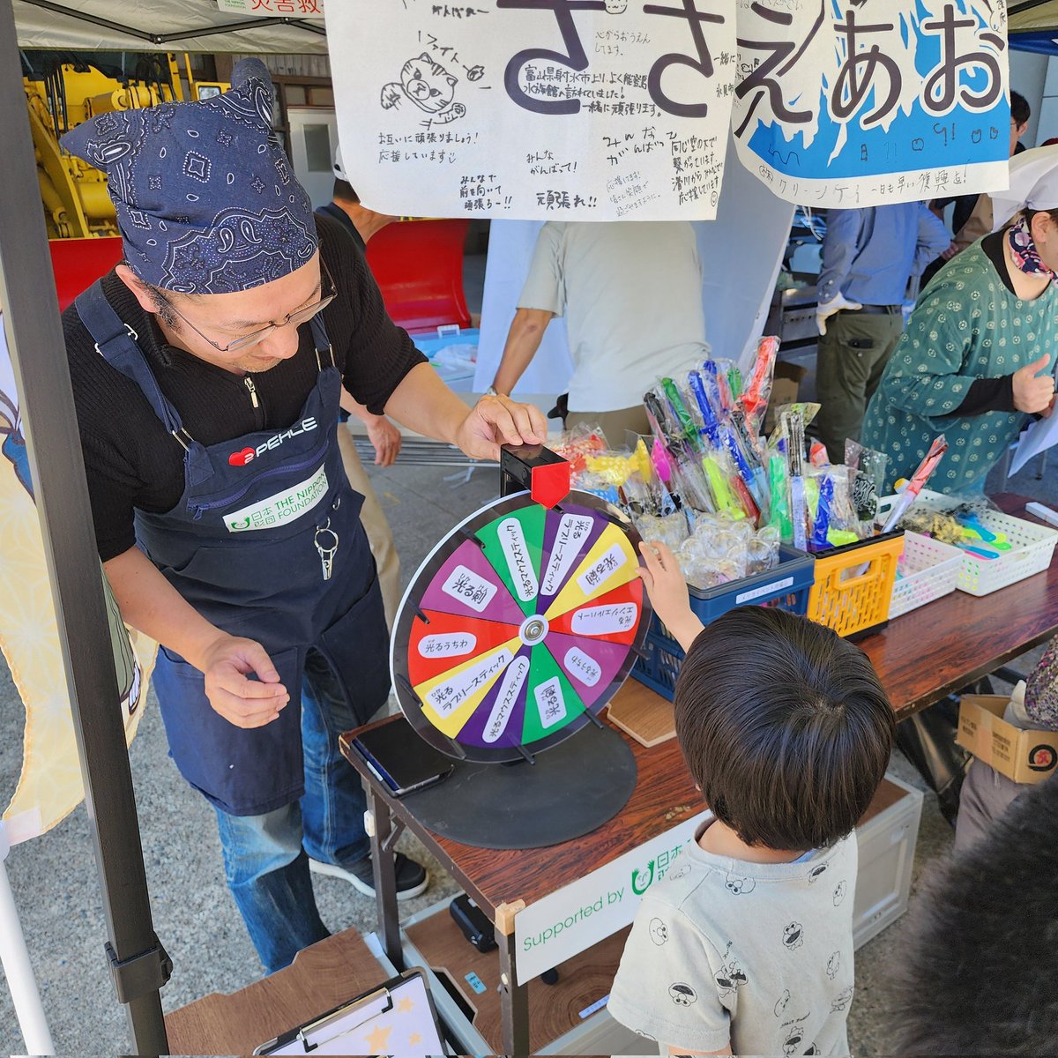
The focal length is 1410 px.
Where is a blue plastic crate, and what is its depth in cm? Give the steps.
Pixel: (716, 604)
Edge pixels: (631, 674), (814, 560)
Apparent size = sqrt((814 - 631)^2 + (674 - 560)^2) = 216 px
Actual size ≈ 33.6 cm
Depth = focal length * actual size / apparent size = 1410 * 33.6 / 216 = 219.3 cm
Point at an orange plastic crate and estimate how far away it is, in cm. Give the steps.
Pixel: (856, 585)
Edge pixels: (827, 626), (900, 530)
Apparent size = sqrt((900 - 827)^2 + (626 - 530)^2) = 121 px
Actual size ≈ 20.0 cm
Depth = focal length * actual size / apparent size = 1410 * 20.0 / 121 = 233.1 cm
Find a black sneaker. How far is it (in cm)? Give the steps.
Pixel: (366, 875)
Edge pixels: (309, 868), (428, 880)
Apparent size = sqrt((428 - 309)^2 + (880 - 868)^2) = 120 px
Actual size ≈ 23.4 cm
Depth = focal length * actual size / apparent size = 1410 * 23.4 / 120 = 274.9 cm
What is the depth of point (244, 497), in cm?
201.9
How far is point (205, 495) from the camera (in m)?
1.986
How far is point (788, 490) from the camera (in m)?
2.307
